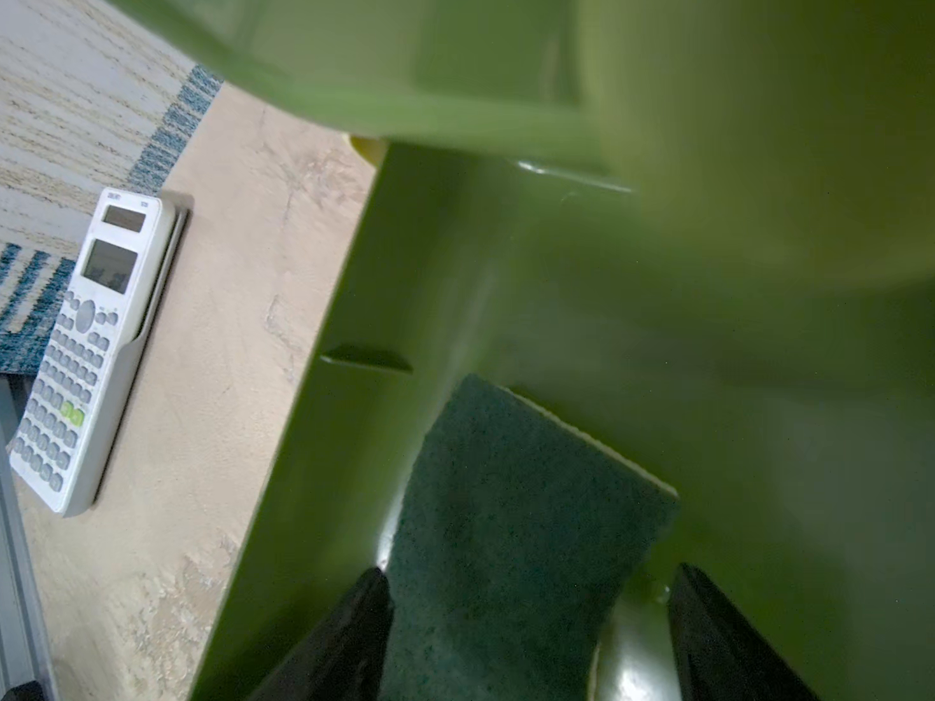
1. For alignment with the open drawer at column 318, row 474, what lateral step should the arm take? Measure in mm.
66 mm left or so.
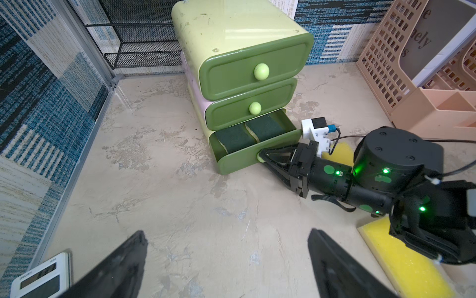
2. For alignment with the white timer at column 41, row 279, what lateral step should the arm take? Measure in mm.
305 mm left or so.
